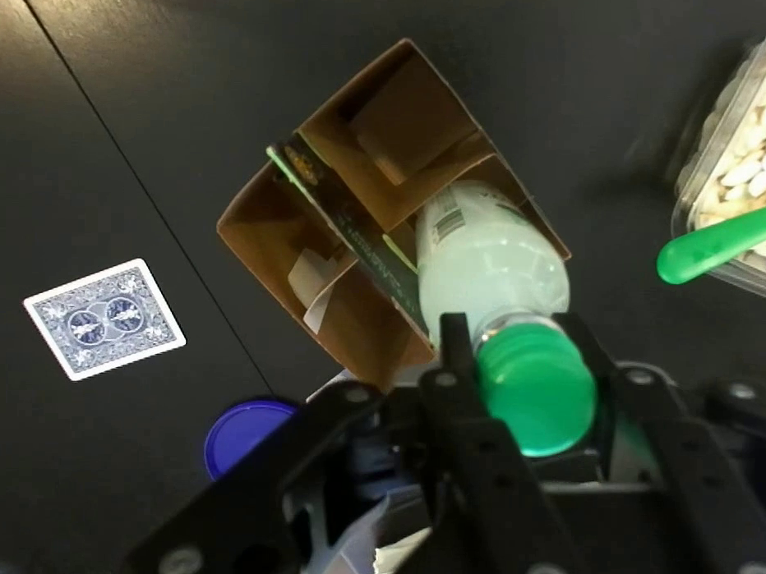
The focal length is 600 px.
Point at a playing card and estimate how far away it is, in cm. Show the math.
Location: (102, 318)
Opposite edges: (88, 276), (120, 365)
Size in the image = sqrt((120 - 88)**2 + (365 - 276)**2) = 95 px
Actual size ~ 6.5 cm
Depth = focal length * actual size / size in the image = 600 * 6.5 / 95 = 41.1 cm
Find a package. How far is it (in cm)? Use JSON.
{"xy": [354, 242], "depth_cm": 20.2}
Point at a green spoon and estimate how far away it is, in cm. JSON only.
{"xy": [705, 248], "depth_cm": 28.5}
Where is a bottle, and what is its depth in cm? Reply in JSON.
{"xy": [493, 277], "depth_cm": 18.8}
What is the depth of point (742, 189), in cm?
31.4
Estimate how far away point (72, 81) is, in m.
0.350
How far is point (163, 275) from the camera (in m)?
0.391
